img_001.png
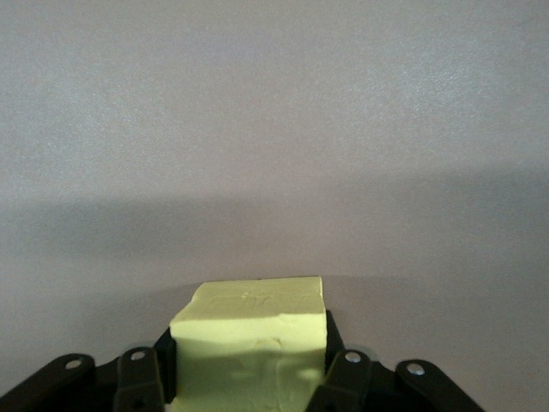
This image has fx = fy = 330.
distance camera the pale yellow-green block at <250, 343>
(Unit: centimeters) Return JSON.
{"result_cm": 11.9}

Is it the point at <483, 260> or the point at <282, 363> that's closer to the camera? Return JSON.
{"result": "point at <282, 363>"}

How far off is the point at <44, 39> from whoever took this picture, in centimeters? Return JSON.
{"result_cm": 16.2}

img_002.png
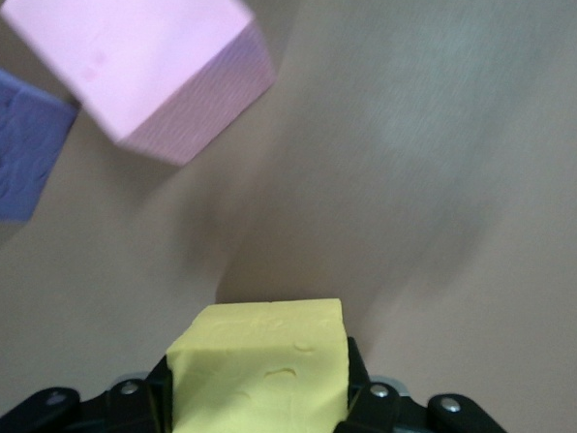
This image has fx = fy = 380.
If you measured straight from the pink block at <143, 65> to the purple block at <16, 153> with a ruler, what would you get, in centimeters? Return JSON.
{"result_cm": 8.7}

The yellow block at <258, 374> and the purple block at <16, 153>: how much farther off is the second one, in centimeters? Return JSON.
{"result_cm": 4.4}

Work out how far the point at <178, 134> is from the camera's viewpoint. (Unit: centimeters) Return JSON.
{"result_cm": 15.2}

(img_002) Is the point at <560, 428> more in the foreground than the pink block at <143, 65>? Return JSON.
{"result": false}

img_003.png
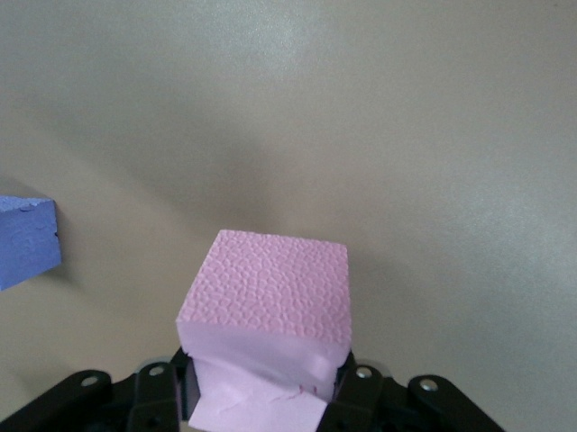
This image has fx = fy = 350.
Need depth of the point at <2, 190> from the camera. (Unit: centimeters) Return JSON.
{"result_cm": 30.7}

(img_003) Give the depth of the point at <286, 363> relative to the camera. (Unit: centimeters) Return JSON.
{"result_cm": 11.9}

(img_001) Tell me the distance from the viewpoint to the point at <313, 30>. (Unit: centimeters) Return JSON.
{"result_cm": 15.5}

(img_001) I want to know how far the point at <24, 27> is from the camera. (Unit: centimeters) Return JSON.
{"result_cm": 16.2}

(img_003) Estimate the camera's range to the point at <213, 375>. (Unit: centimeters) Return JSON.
{"result_cm": 12.6}

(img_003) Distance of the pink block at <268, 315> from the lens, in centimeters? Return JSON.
{"result_cm": 12.0}

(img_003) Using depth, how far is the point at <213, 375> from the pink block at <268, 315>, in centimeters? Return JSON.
{"result_cm": 3.2}

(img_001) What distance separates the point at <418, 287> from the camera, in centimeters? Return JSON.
{"result_cm": 17.2}

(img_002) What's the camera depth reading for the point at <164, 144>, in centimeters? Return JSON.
{"result_cm": 15.0}

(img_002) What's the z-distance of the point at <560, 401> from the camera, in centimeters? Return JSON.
{"result_cm": 17.7}

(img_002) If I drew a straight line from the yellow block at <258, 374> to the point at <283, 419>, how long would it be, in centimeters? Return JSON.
{"result_cm": 1.7}

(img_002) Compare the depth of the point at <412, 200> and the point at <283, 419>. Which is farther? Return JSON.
{"result": "point at <412, 200>"}

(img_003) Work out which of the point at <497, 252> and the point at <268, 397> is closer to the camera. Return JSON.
{"result": "point at <268, 397>"}

